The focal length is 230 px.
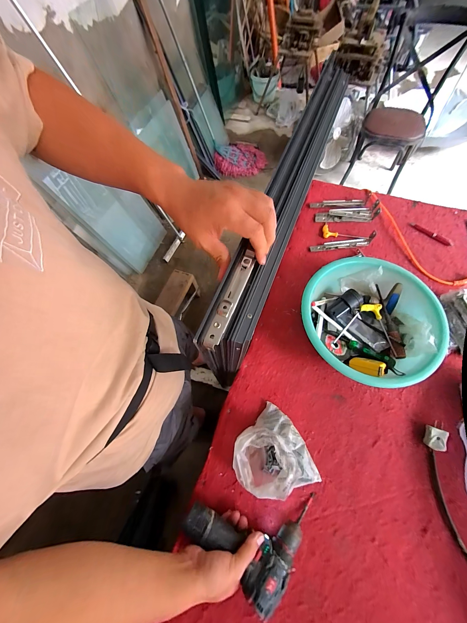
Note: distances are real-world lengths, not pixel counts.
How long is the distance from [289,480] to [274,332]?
13.07 inches

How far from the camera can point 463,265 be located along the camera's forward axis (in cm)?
70.0

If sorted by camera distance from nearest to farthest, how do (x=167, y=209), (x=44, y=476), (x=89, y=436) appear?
(x=44, y=476), (x=89, y=436), (x=167, y=209)

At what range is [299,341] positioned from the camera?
62.3 centimetres

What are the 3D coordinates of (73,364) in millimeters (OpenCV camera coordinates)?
(-168, 56, 239)

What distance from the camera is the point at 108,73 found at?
1327 mm

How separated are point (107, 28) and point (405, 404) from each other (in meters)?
2.226

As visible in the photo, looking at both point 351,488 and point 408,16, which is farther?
point 408,16

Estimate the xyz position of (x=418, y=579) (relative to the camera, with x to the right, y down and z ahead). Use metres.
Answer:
(0.356, 0.514, 0.436)

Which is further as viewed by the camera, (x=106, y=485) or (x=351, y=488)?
(x=351, y=488)

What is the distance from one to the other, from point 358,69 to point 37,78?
8.435ft

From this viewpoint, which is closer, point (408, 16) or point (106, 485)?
point (106, 485)

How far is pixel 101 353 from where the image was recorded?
0.280m

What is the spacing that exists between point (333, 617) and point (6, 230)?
30.45 inches

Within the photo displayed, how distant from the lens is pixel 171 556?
15.01 inches

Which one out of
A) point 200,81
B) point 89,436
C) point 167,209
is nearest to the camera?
point 89,436

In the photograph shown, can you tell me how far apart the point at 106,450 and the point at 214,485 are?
0.936 feet

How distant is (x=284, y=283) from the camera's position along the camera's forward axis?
0.710 meters

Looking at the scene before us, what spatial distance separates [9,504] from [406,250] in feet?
3.211

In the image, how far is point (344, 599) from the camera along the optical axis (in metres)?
0.431

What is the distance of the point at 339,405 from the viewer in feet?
1.815

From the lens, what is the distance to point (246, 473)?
1.535ft

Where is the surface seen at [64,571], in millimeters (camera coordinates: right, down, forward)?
(-208, 320, 280)
